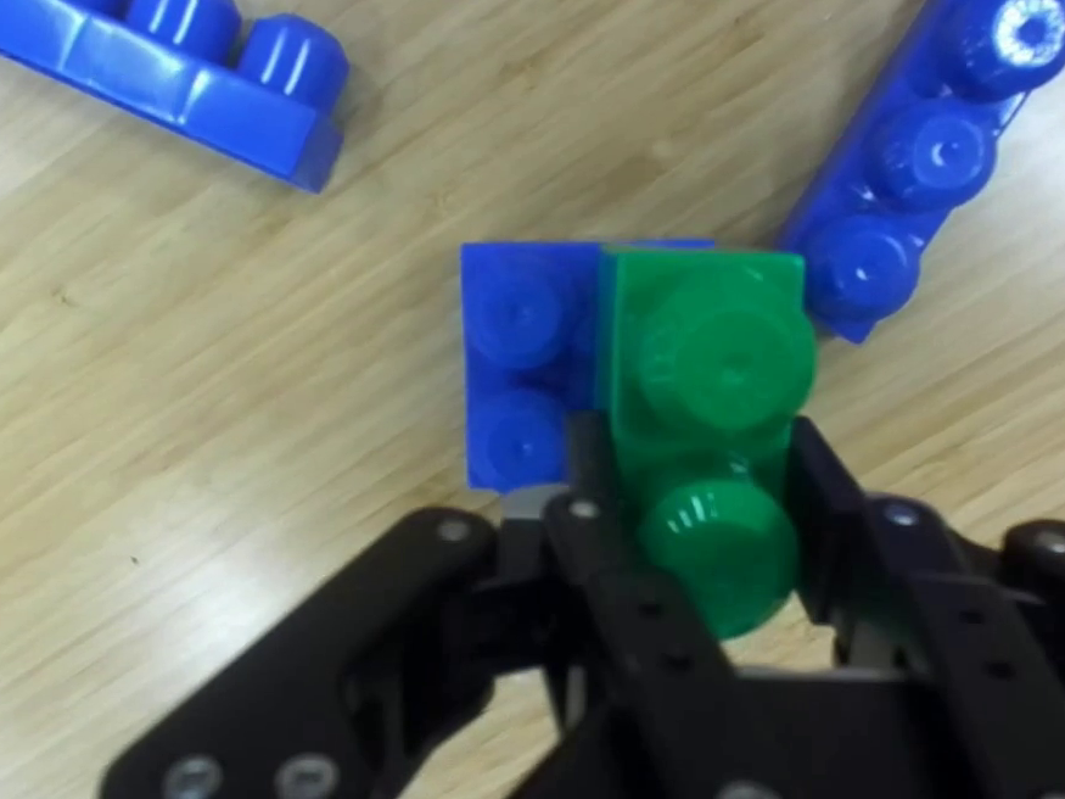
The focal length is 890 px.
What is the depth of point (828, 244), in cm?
21.5
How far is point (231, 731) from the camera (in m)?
0.084
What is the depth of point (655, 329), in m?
0.143
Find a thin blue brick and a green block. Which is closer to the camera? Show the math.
Thin blue brick: at (915, 155), depth ≈ 20.7 cm
Green block: at (729, 347), depth ≈ 13.8 cm
Compare the depths: 13.8 < 20.7
Closer: green block
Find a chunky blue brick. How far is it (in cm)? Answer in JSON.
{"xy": [517, 373], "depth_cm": 21.2}
